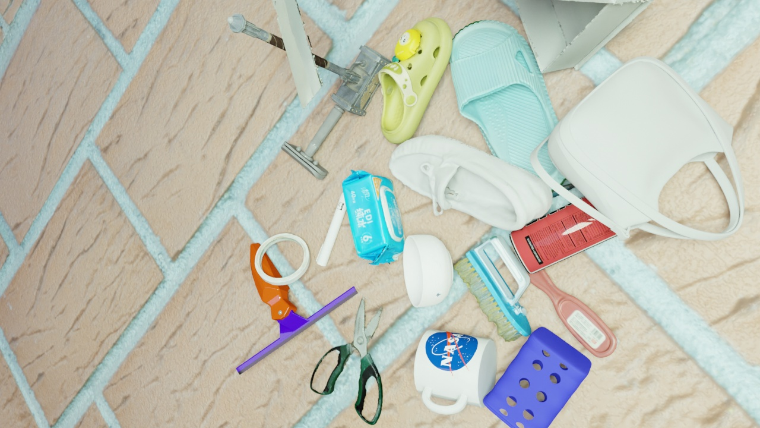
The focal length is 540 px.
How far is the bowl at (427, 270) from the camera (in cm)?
77.9
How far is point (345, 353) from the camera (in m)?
0.88
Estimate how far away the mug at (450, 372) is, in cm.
74.6
